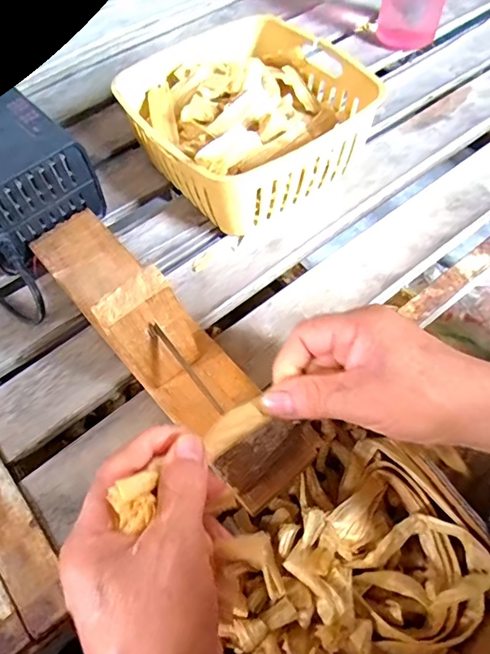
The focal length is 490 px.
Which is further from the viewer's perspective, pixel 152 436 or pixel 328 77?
pixel 328 77

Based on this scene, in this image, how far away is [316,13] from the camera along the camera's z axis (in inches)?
23.75

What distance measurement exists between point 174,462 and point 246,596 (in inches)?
9.31

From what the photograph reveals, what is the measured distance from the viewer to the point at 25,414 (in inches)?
14.19

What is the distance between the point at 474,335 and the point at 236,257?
430 millimetres

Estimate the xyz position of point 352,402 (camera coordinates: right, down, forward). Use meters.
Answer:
(0.056, 0.039, 0.254)

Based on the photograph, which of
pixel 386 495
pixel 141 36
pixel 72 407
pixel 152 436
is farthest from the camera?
pixel 141 36

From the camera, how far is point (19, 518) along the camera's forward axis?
0.324m

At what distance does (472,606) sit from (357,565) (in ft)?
0.328

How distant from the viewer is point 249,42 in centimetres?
47.5

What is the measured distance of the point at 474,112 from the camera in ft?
1.605

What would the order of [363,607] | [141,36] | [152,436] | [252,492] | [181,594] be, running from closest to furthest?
[181,594]
[152,436]
[252,492]
[363,607]
[141,36]

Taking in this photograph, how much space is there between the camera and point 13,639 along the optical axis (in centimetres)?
29.1

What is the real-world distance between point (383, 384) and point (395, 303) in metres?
0.515

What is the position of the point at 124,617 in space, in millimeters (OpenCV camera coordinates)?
(-48, 115, 193)

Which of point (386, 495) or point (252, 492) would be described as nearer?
point (252, 492)

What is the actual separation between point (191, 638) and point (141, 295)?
0.523 feet

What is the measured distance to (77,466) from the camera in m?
0.343

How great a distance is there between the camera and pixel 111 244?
0.399m

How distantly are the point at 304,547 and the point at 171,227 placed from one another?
29.5 centimetres

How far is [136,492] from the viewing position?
21.8cm

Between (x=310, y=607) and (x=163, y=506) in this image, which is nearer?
(x=163, y=506)

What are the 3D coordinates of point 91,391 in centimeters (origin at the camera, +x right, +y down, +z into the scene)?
(-11.6, 4.9, 36.8)
